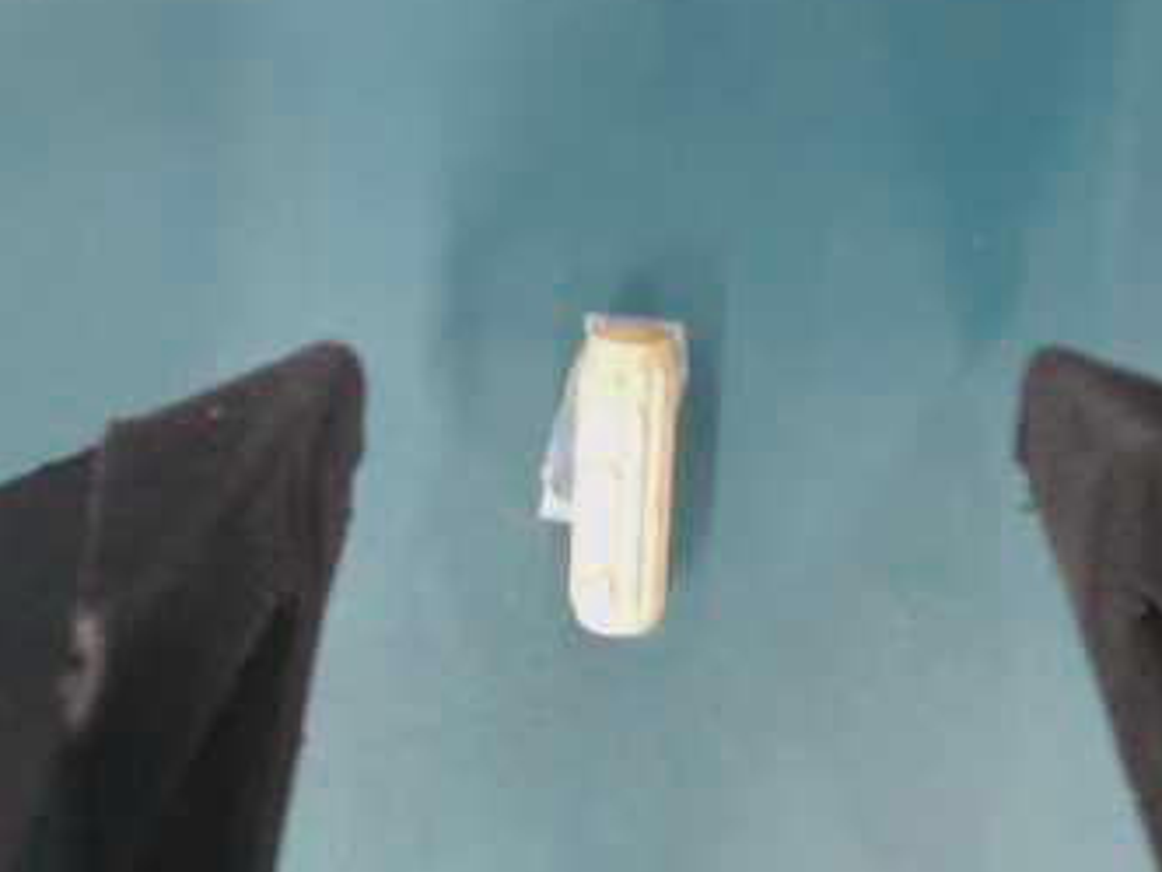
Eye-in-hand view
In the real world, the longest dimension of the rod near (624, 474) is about 2.2 centimeters.
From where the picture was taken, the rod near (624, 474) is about 15.3 centimeters away.
